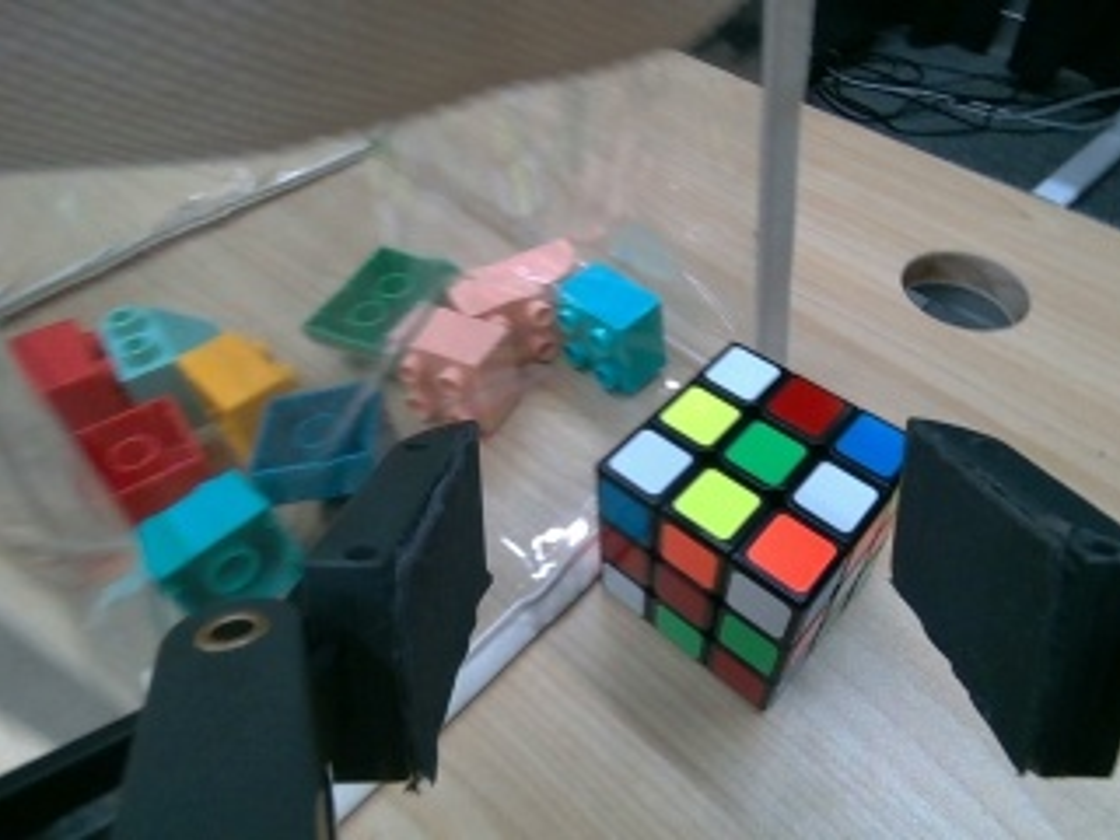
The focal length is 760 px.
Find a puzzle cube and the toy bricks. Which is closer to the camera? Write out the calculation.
Puzzle cube: at (747, 519), depth ≈ 16.3 cm
Toy bricks: at (320, 397), depth ≈ 21.6 cm
Comparison: 16.3 < 21.6
Closer to the camera: puzzle cube
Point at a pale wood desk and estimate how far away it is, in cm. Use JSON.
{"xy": [1111, 421], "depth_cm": 25.9}
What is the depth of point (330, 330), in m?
0.251
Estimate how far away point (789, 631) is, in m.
0.160
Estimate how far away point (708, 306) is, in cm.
29.5
